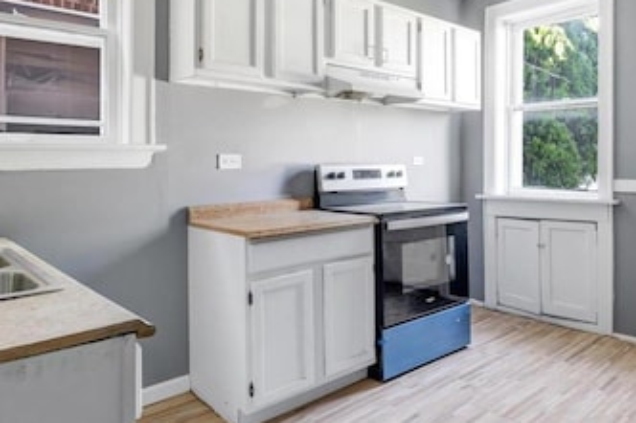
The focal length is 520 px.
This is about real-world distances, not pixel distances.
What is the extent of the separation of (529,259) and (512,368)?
110 centimetres

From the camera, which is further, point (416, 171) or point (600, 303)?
point (416, 171)

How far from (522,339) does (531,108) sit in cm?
180

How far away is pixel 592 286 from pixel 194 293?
8.47 ft

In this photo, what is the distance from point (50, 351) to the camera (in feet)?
3.69

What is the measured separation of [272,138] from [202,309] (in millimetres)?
1052

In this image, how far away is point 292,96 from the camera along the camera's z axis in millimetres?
3227

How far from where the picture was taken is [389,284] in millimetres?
2965

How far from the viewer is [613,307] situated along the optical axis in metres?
3.34

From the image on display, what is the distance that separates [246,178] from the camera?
3.13 meters

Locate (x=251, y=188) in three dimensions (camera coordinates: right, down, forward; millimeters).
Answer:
(-361, -148, 3150)

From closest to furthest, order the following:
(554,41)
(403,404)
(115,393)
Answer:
(115,393) < (403,404) < (554,41)

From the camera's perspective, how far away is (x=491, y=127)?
4.11m

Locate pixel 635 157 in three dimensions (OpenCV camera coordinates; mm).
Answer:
(2121, -355, 3181)

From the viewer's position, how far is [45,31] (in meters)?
2.60

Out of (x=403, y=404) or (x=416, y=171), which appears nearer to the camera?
(x=403, y=404)

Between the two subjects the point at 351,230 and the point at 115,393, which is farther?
the point at 351,230

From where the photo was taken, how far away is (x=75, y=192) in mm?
2630

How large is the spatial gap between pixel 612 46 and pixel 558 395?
2.29m

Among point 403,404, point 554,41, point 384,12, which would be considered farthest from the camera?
point 554,41

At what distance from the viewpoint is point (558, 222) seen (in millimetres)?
3587

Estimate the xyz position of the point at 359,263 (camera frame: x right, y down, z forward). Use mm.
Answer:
(242, 270, 2847)

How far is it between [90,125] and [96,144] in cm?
23
